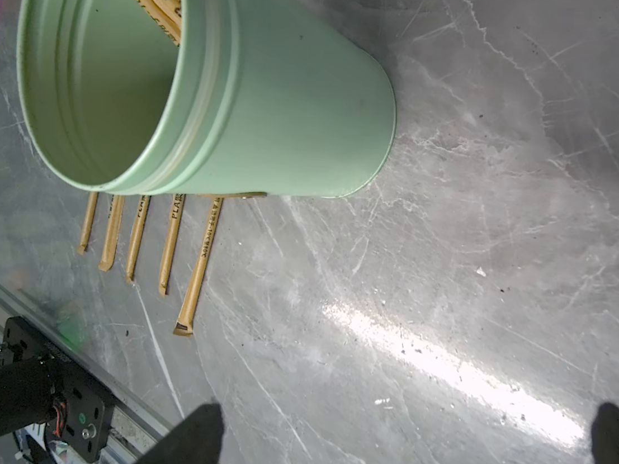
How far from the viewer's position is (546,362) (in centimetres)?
20.0

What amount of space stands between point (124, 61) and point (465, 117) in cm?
18.4

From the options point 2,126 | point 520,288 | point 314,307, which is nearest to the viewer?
point 520,288

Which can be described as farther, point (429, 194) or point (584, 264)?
point (429, 194)

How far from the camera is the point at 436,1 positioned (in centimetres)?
22.7

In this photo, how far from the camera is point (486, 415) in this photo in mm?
222

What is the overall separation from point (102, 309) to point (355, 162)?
343 mm

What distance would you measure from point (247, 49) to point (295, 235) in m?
0.174

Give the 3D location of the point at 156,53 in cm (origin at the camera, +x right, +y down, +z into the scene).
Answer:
(-7.3, -8.3, 20.5)

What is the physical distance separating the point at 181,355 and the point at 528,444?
0.978 feet

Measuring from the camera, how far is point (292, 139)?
0.572 ft

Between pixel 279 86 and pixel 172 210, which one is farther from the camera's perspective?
pixel 172 210

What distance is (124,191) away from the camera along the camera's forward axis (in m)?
0.155

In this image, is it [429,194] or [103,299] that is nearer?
[429,194]

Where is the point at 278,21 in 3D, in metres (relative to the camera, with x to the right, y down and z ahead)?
(-0.011, -0.079, 0.154)

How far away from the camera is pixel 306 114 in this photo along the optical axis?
173 millimetres

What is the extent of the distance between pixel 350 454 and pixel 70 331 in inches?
14.01

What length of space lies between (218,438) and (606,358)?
0.198 metres

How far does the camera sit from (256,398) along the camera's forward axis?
1.091ft

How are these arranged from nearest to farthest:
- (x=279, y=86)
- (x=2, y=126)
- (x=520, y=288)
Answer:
(x=279, y=86) → (x=520, y=288) → (x=2, y=126)

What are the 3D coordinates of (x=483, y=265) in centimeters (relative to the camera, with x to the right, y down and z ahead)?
(10.9, 1.9, 21.8)

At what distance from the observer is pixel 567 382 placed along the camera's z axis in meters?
0.193

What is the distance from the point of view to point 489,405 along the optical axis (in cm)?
22.0
